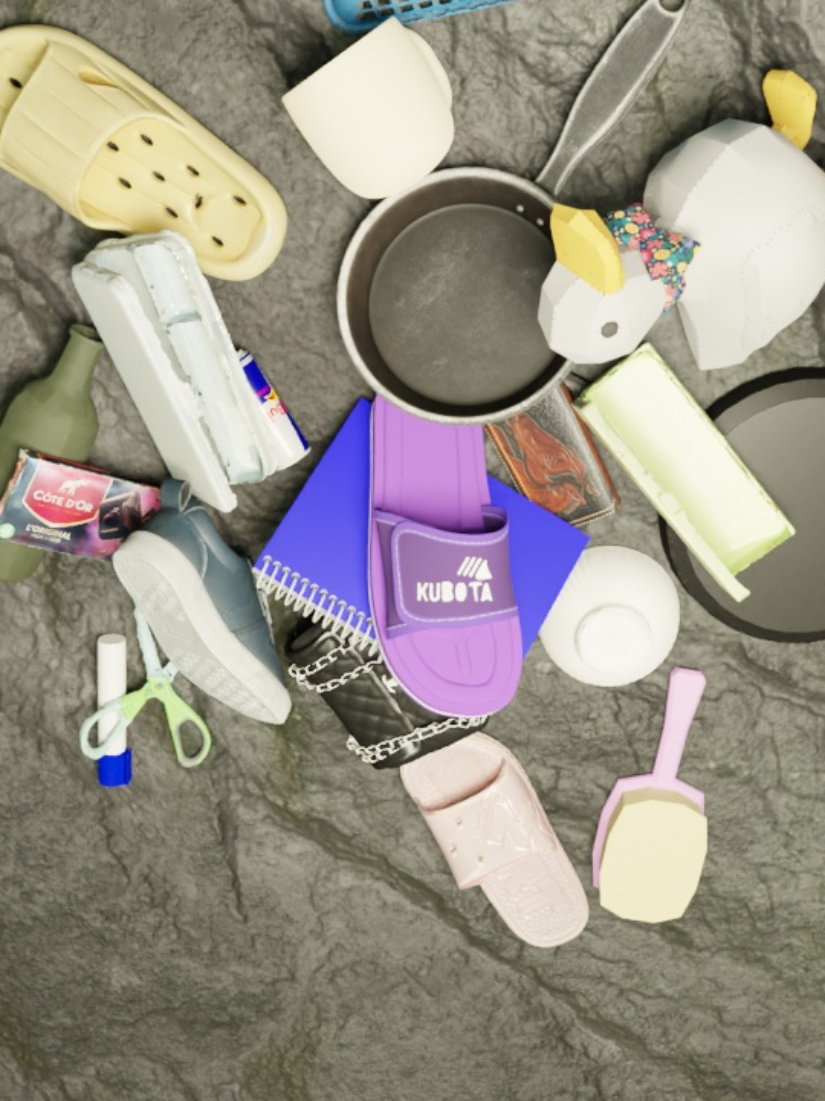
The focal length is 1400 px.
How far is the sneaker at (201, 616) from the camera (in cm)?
111.3
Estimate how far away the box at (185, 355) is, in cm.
105.1
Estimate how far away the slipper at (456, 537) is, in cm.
101.9
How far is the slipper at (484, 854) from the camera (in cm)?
120.0
